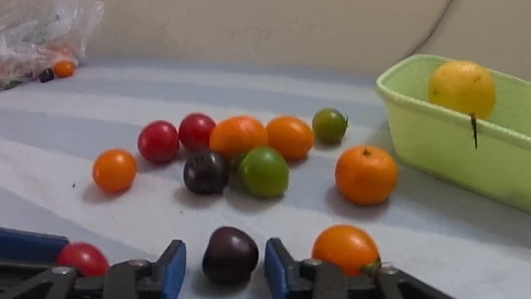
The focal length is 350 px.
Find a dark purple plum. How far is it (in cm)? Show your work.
Pixel: (230, 255)
Opposite edges: (206, 249), (255, 267)
Size in pixels = √((255 - 206)² + (267 - 249)²) = 52 px
Actual size ≈ 2.4 cm
Distance from the camera = focal length · actual size / size in pixels = 350 · 2.4 / 52 = 16.2 cm
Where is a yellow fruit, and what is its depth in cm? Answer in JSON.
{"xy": [462, 88], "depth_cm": 24.2}
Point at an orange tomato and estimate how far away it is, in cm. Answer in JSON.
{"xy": [345, 249], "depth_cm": 14.0}
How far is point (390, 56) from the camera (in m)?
0.432
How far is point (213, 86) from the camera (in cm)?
40.8
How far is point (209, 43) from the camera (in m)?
0.522
